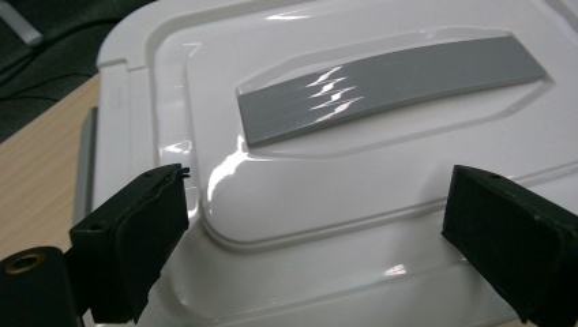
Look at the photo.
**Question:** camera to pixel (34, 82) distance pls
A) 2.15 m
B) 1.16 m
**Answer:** B

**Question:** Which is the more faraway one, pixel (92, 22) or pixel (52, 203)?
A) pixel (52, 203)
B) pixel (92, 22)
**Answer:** B

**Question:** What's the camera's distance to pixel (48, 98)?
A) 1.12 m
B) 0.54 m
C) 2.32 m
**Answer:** A

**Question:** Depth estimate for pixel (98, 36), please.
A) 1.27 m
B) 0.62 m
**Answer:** A

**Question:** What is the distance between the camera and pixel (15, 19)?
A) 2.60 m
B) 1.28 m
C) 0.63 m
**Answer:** B

